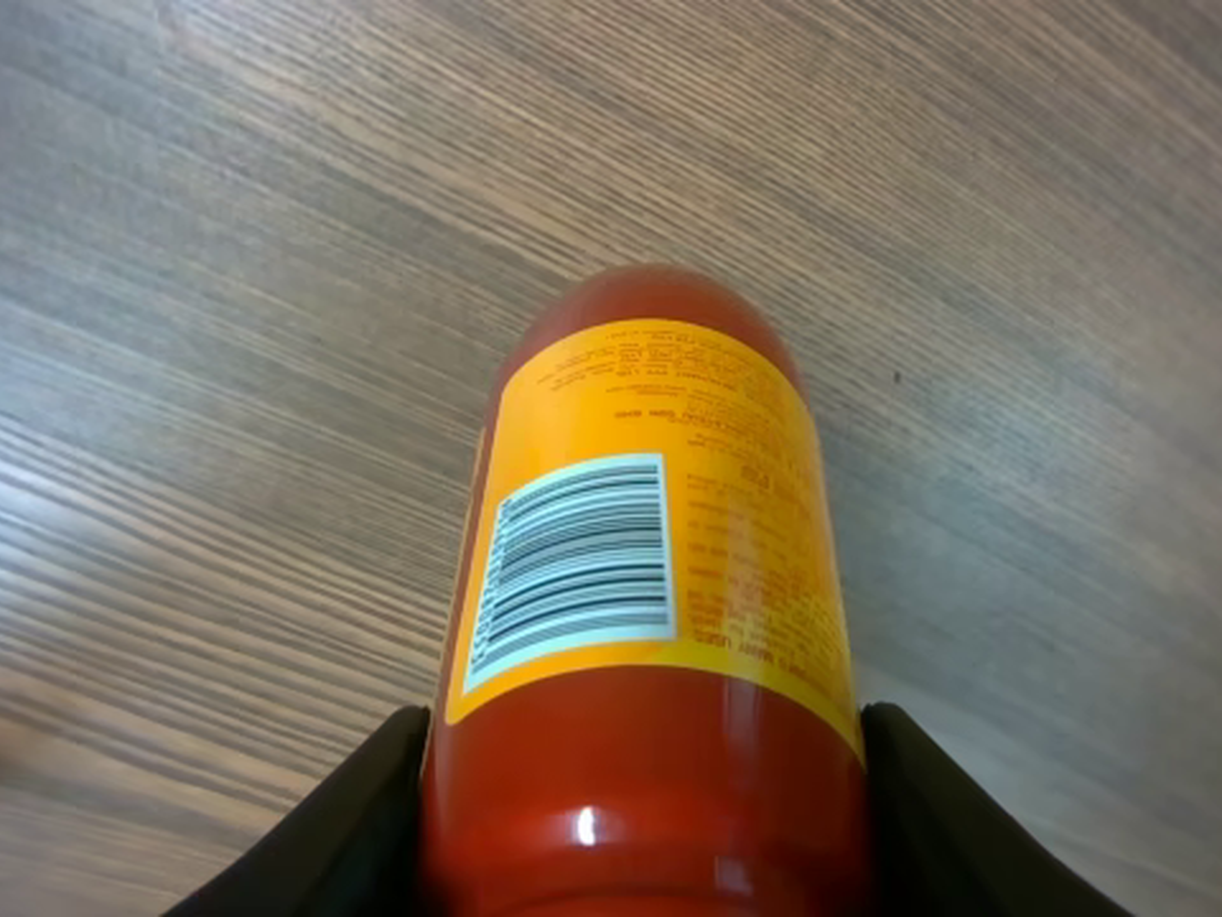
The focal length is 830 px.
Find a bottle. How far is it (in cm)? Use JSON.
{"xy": [642, 775], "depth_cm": 6.5}
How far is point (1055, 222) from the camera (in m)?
0.278
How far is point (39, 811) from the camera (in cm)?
31.7
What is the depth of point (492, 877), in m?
0.065
